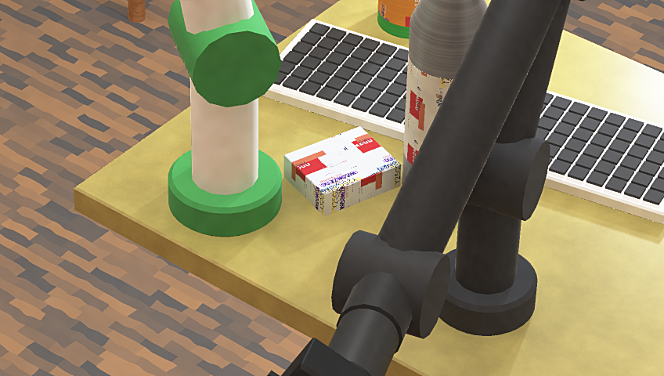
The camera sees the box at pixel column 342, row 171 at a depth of 7.3 ft.
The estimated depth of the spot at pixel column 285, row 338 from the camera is 10.7 ft.
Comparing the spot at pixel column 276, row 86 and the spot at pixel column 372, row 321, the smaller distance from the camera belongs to the spot at pixel column 372, row 321.
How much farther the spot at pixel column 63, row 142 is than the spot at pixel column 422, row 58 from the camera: 4.8 ft.
